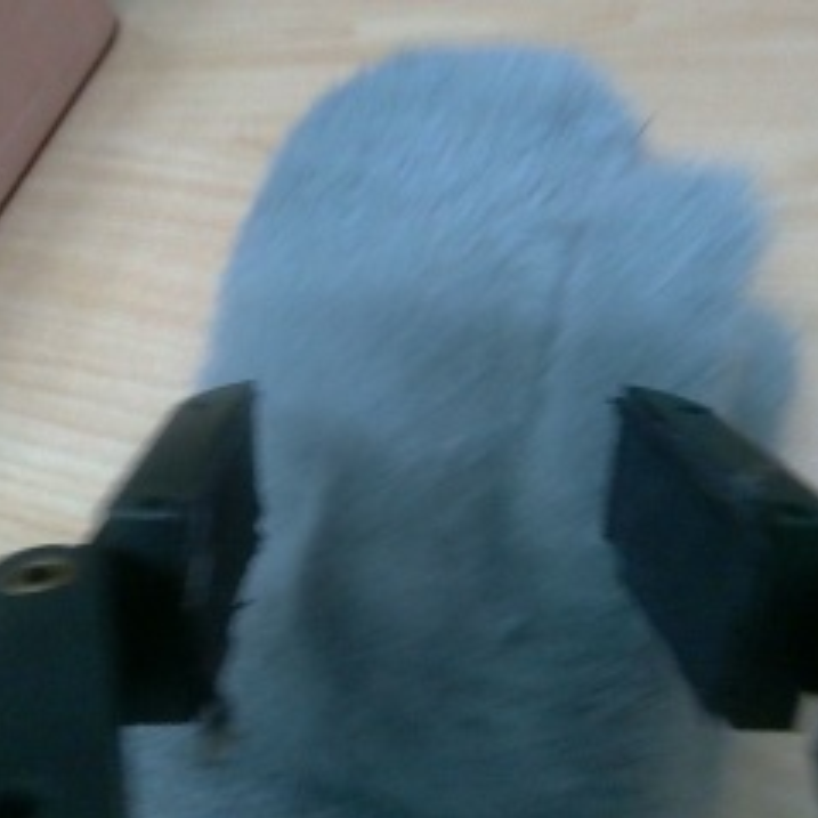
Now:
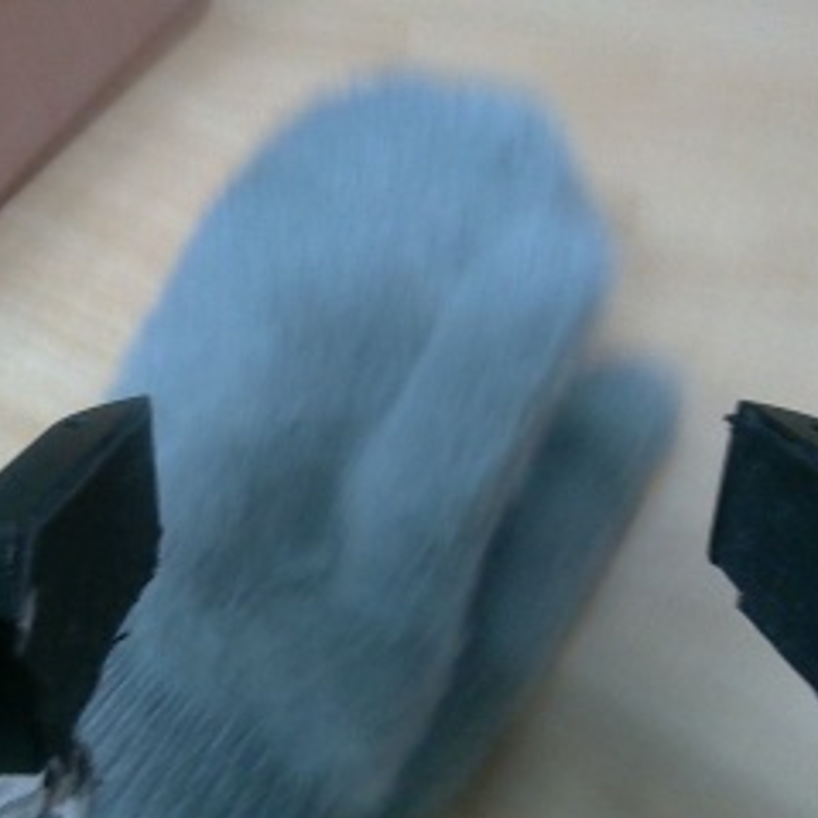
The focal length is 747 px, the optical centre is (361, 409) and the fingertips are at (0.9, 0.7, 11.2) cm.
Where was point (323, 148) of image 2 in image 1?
[360, 139]
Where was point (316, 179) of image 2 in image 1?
[363, 172]
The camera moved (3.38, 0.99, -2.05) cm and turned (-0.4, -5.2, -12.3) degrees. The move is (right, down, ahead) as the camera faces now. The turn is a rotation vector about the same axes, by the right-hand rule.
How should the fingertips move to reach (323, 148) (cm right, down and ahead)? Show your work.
Same point in image 1: (360, 139)
Lens distortion: small
Corrected for the turn = (360, 139) rotated by (0.4, 5.2, 12.3) degrees = (486, 144)
Parallax in x = 486 − 323 = 163 px
Pixels from centre = 486 − 361 = 125 px
Depth = (focal length × move right − pixels from centre × move ahead) ÷ parallax = (747 × 3.38 − 125 × (-2.05)) ÷ 163 = (2524.86 − (-256.25)) ÷ 163 = 2781.11 ÷ 163 = 17.1 cm
Right of the camera = (x − centre x) × depth ÷ focal length = (323 − 361) × 17.1 ÷ 747 = -0.9 cm
Down from the camera = (y − centre y) × depth ÷ focal length = (148 − 409) × 17.1 ÷ 747 = -6.0 cm
From the fingertips = (right, down, depth) − fingertips = (-0.9, -6.0, 17.1) − (0.9, 0.7, 11.2) = (-1.8, -6.7, 5.9) cm
Between the fingers? no
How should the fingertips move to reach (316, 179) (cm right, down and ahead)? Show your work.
Same point in image 1: (363, 172)
Lens distortion: small
Corrected for the turn = (363, 172) rotated by (0.4, 5.2, 12.3) degrees = (482, 178)
Parallax in x = 482 − 316 = 166 px
Pixels from centre = 482 − 361 = 121 px
Depth = (focal length × move right − pixels from centre × move ahead) ÷ parallax = (747 × 3.38 − 121 × (-2.05)) ÷ 166 = (2524.86 − (-248.05)) ÷ 166 = 2772.91 ÷ 166 = 16.7 cm
Right of the camera = (x − centre x) × depth ÷ focal length = (316 − 361) × 16.7 ÷ 747 = -1.0 cm
Down from the camera = (y − centre y) × depth ÷ focal length = (179 − 409) × 16.7 ÷ 747 = -5.1 cm
From the fingertips = (right, down, depth) − fingertips = (-1.0, -5.1, 16.7) − (0.9, 0.7, 11.2) = (-1.9, -5.8, 5.5) cm
Between the fingers? no
